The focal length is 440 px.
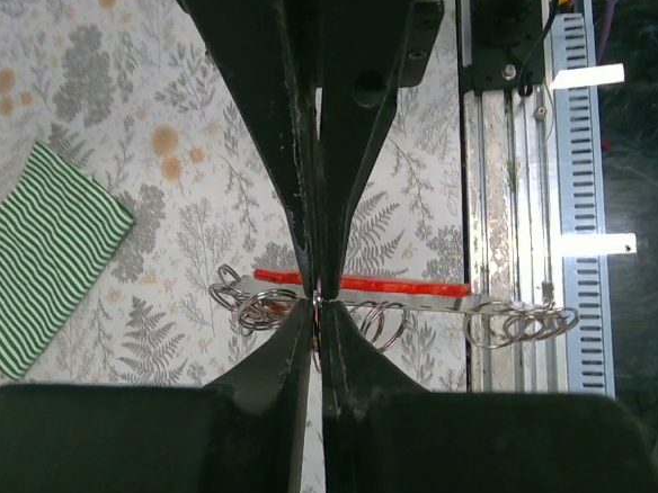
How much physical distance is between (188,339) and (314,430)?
187 mm

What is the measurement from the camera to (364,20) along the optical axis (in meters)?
0.09

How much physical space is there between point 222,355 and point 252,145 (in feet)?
0.83

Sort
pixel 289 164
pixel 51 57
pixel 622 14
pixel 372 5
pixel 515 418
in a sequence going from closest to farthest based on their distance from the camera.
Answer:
pixel 515 418, pixel 372 5, pixel 289 164, pixel 622 14, pixel 51 57

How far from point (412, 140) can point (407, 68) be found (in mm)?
350

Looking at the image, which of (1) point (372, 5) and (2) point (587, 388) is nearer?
(1) point (372, 5)

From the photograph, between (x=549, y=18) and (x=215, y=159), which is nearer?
(x=549, y=18)

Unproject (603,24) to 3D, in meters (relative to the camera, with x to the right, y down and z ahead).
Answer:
(0.281, -0.228, 0.451)

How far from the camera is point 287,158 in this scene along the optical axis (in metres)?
0.12

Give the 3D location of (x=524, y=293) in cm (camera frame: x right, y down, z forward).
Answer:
(19.7, 4.7, 44.2)

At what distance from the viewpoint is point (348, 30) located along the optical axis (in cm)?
9.3

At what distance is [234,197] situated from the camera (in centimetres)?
53.4

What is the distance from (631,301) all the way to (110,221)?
23.51 inches

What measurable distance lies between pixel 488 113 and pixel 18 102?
655 millimetres

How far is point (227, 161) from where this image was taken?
0.54m

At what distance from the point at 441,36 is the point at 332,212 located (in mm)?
444

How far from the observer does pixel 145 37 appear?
59.2 cm

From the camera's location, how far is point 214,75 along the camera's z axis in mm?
558

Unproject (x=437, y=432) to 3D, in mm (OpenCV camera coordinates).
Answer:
(8, 14, 32)

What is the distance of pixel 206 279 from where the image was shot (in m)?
0.53

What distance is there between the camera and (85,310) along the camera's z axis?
0.57m

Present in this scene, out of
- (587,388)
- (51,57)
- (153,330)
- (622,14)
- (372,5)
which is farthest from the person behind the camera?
(51,57)

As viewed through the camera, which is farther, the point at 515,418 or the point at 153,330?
the point at 153,330
